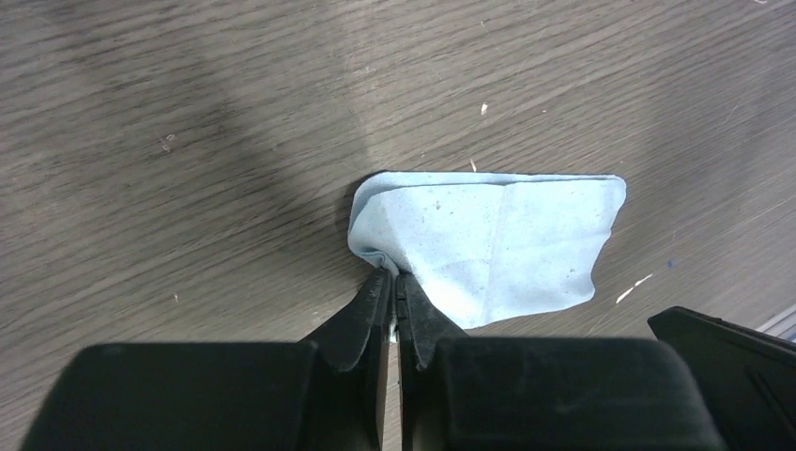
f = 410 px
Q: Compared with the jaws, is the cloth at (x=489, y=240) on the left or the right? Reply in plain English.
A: Looks like right.
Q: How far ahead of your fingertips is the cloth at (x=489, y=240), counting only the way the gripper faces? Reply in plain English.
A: It's 0.7 in.
